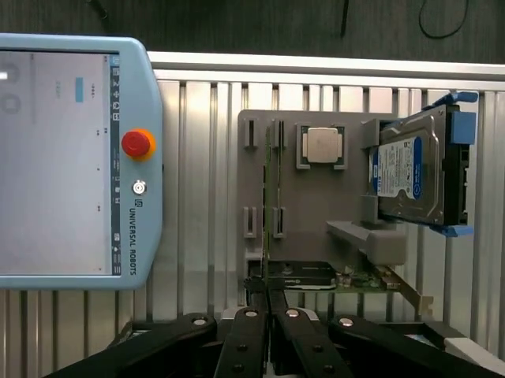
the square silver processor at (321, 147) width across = 49 millimeters.
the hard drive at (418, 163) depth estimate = 289 millimeters.
